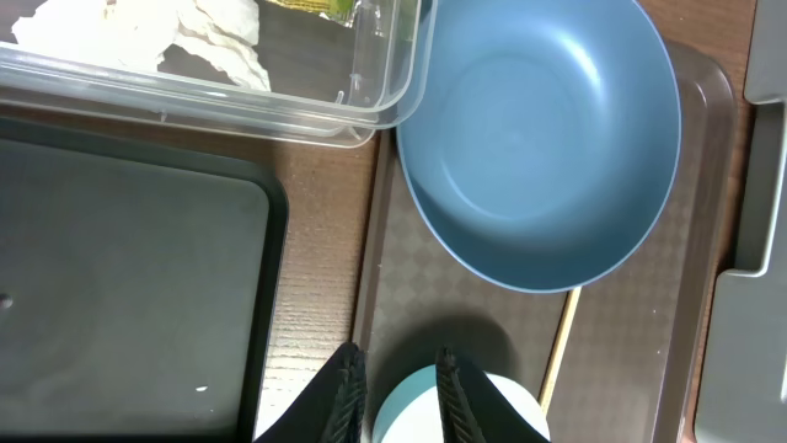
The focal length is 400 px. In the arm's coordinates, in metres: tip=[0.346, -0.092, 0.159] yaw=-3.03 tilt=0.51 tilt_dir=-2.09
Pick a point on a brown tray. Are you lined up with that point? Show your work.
Brown tray: pixel (431, 307)
Where the gripper would land: (311, 261)
Error right in the image: about 0.081 m
Error up in the image: about -0.034 m
Image right, in the arm's axes = (cos(yaw), sin(yaw)) = (cos(-3.03), sin(-3.03)) = (-0.994, -0.111)
Image up, in the arm's axes = (-sin(yaw), cos(yaw)) = (0.111, -0.994)
Move = error right * image right + error up * image up = 0.081 * (-0.994, -0.111) + (-0.034) * (0.111, -0.994) = (-0.084, 0.025) m
Target = tip + move = (0.346, -0.092) + (-0.084, 0.025) = (0.262, -0.067) m
Length of the move = sqrt((-0.084)^2 + 0.025^2) = 0.088 m
Lined up (within 0.02 m)? 0.088 >= 0.02, so no
